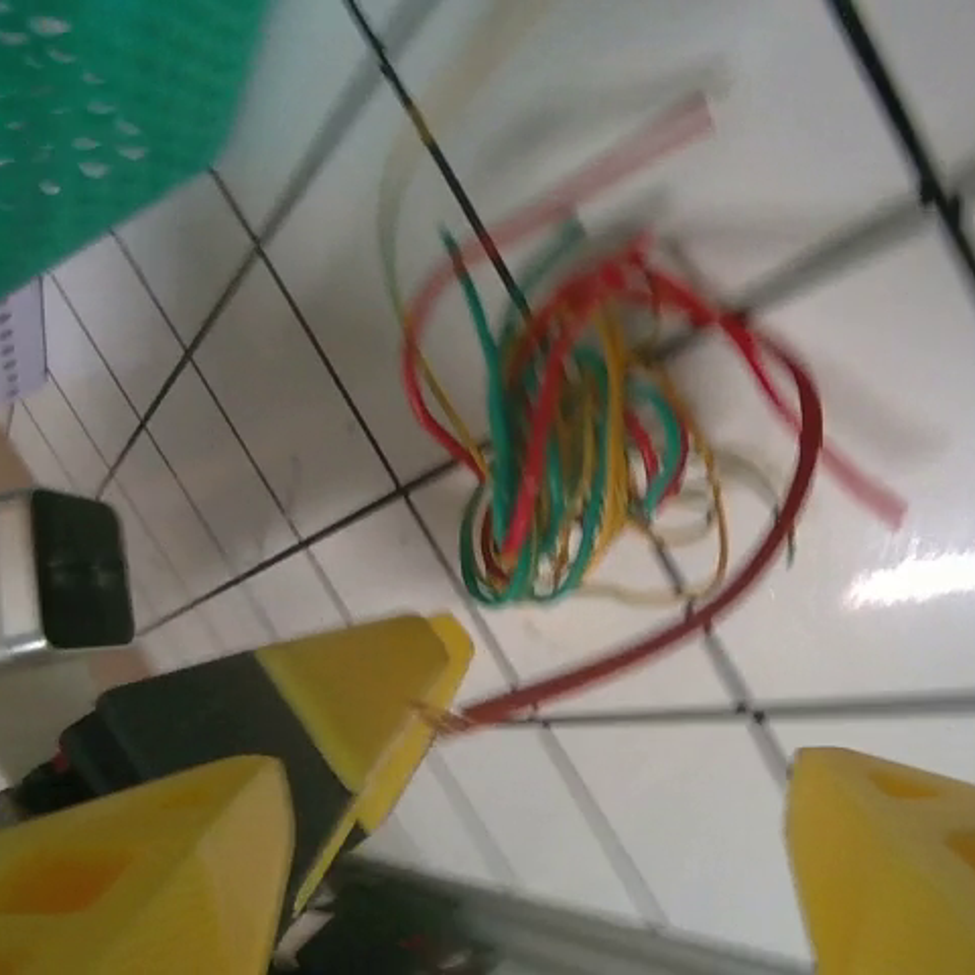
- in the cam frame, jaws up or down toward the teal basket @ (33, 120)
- Up.
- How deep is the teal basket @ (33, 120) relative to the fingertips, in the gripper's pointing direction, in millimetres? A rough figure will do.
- 123 millimeters.
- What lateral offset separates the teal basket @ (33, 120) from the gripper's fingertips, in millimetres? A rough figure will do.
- 108 millimeters left.
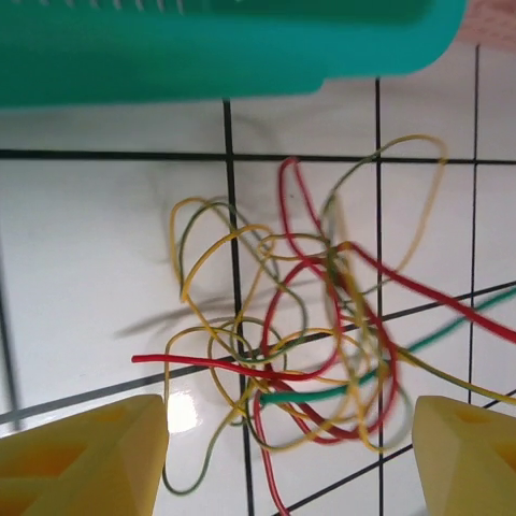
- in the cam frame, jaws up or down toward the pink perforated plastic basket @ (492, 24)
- Up.
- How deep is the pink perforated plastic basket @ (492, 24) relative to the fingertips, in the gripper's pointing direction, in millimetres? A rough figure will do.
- 205 millimeters.
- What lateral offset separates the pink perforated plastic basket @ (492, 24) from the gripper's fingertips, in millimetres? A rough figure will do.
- 116 millimeters right.
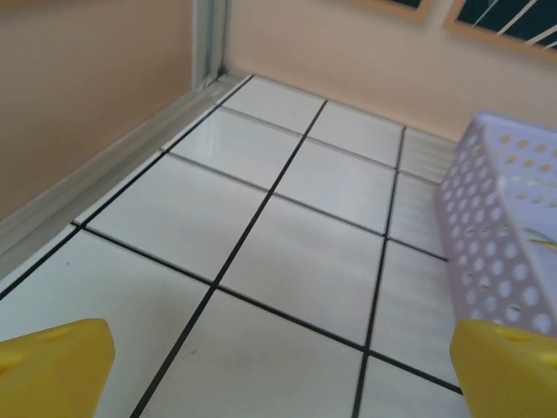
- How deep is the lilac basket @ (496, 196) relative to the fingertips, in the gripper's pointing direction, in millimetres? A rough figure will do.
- 130 millimeters.
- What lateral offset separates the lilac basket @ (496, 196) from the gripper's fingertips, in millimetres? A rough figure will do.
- 137 millimeters right.
